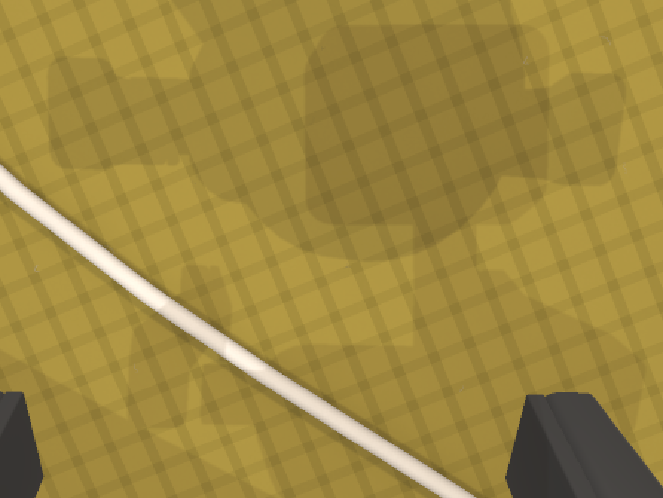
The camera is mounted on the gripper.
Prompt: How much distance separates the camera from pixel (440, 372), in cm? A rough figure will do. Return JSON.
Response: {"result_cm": 20}

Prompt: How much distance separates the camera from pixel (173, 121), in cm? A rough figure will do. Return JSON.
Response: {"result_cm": 20}

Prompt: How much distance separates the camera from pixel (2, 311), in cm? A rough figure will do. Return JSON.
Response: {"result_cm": 20}

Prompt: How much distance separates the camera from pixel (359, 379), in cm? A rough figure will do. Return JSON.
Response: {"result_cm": 20}

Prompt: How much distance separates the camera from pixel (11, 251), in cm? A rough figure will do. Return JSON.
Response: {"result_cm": 20}

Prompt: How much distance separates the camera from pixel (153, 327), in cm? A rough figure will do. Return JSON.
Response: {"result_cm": 20}

